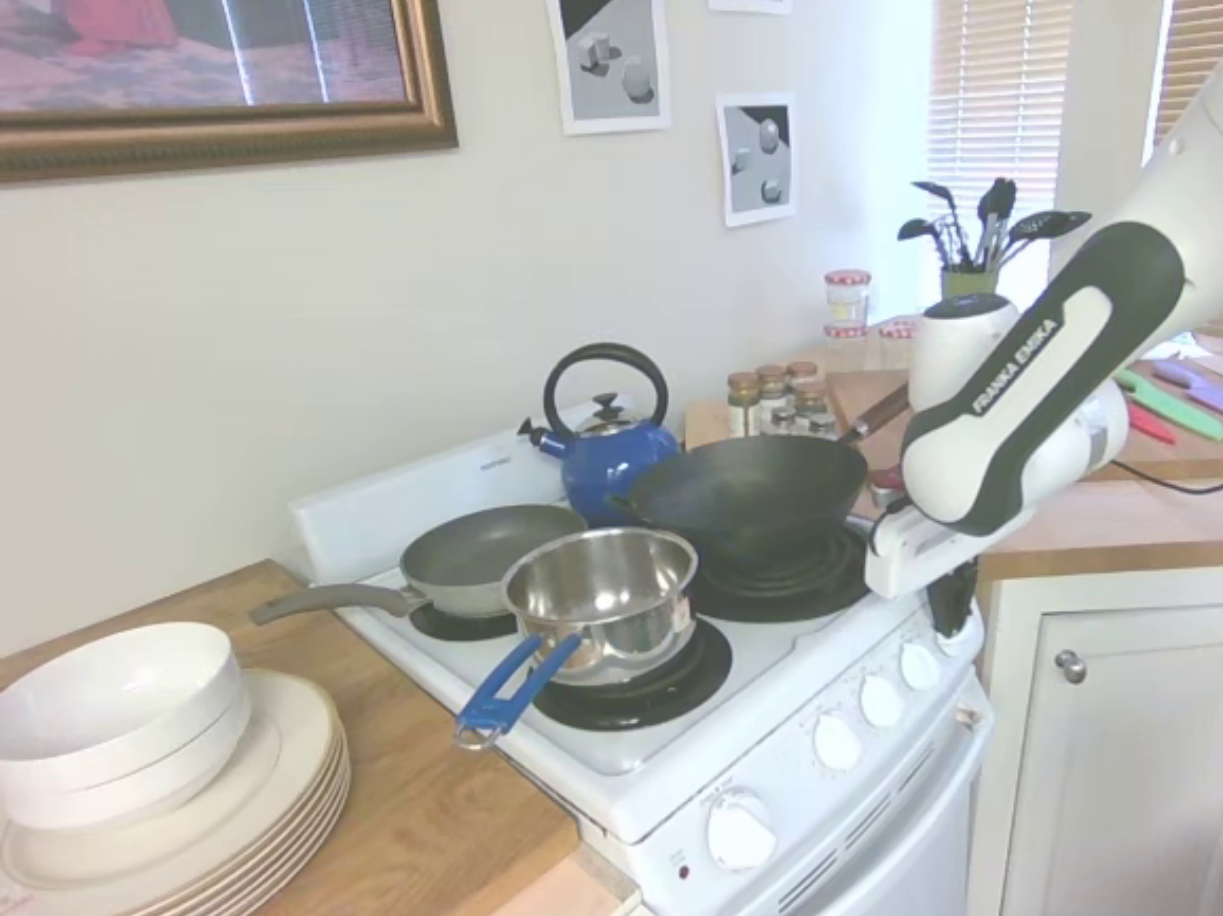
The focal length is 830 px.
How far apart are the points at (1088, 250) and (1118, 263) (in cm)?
2.0
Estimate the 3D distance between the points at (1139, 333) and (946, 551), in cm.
33.5
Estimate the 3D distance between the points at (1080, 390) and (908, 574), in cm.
28.7
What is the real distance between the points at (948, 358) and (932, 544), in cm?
17.9
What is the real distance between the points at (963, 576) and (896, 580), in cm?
10.8
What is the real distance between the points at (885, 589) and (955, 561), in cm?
8.3
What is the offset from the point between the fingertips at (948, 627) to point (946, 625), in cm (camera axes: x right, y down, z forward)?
-0.7, -0.5, -1.5
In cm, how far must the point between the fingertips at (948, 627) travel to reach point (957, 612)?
3.1
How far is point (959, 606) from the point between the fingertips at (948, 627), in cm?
3.5
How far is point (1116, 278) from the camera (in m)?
0.453
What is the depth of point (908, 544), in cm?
72.2
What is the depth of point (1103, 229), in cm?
46.5
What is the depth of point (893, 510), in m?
0.714
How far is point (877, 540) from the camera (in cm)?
72.1
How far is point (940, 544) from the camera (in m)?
0.748
